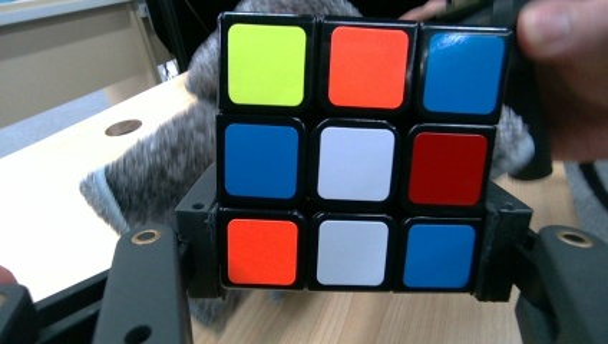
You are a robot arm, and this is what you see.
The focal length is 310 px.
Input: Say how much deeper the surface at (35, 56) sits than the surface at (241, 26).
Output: 119.9 cm
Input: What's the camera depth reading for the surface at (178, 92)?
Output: 52.8 cm
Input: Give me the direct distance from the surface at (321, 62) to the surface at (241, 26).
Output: 1.9 cm
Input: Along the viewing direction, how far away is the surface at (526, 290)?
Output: 7.1 cm
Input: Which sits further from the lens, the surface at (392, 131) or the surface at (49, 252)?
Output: the surface at (49, 252)
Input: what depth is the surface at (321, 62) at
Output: 6.9 cm
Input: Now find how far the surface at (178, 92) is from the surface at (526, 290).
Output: 55.2 cm
